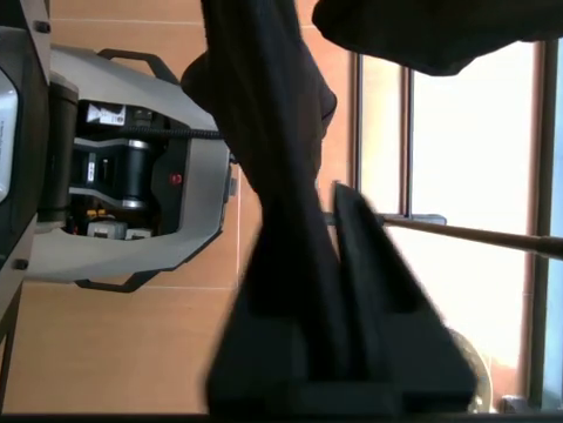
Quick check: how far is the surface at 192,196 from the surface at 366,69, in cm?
67.5
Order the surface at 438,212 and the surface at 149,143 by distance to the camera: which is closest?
surface at 149,143
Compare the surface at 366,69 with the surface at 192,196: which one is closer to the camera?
surface at 192,196
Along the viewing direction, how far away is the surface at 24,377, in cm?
123.7
